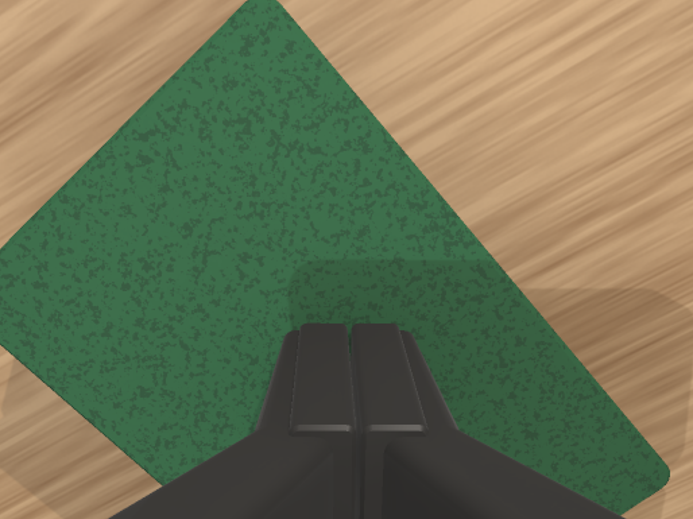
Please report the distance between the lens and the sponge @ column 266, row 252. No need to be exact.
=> 10 centimetres
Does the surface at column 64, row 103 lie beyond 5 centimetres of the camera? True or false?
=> true
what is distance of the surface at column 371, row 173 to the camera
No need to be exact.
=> 10 centimetres
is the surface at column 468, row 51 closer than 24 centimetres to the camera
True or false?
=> true
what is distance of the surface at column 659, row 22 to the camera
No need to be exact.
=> 12 centimetres
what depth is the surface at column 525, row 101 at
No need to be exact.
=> 13 centimetres
